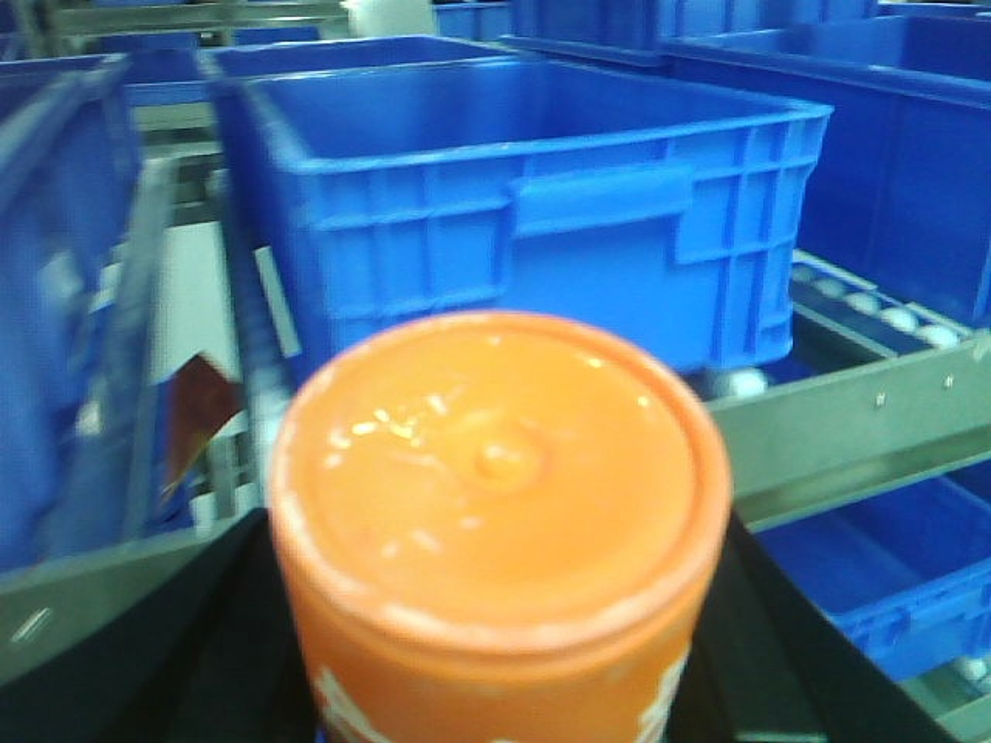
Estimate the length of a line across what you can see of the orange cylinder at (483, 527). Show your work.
Physical span ≈ 4.7 cm
Endpoints: (273, 527), (723, 527)
Span in the image = 723 − 273 = 450 px
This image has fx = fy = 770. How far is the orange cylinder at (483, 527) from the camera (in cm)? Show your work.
Distance from the camera = focal length × physical span / span in the image = 770 × 4.7 / 450 = 8.0 cm
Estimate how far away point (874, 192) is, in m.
0.60
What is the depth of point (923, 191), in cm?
57.8
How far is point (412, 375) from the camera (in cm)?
9.5
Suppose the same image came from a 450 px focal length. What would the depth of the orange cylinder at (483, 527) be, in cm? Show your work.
Distance from the camera = focal length × physical span / span in the image = 450 × 4.7 / 450 = 4.7 cm
